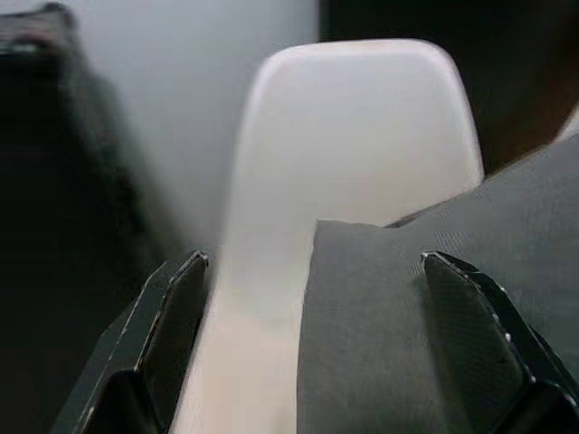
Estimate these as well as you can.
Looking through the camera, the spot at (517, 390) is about 6.8 centimeters away.
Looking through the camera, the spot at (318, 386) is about 12.2 centimeters away.
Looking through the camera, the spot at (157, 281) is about 8.7 centimeters away.
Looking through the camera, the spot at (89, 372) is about 6.7 centimeters away.
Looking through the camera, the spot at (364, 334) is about 12.4 centimeters away.
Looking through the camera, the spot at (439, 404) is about 9.4 centimeters away.
